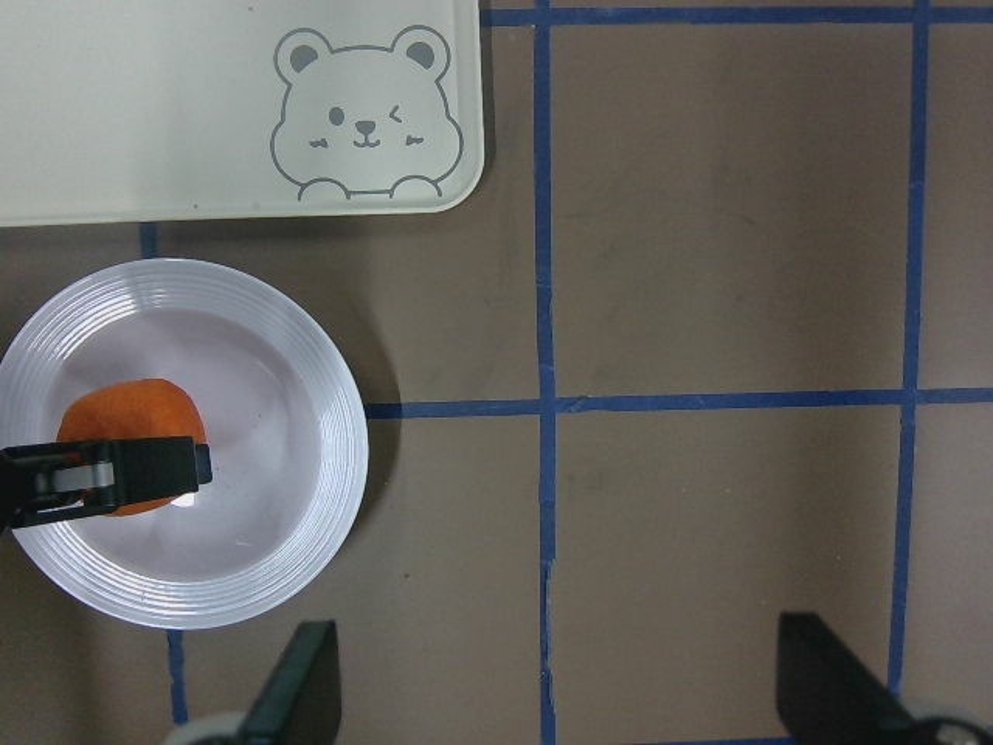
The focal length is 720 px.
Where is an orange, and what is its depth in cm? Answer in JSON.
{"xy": [132, 410], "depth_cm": 38.5}
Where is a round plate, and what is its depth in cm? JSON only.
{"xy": [208, 559], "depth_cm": 44.4}
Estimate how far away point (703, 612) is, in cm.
47.9
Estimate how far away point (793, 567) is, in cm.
47.8
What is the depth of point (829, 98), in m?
0.444
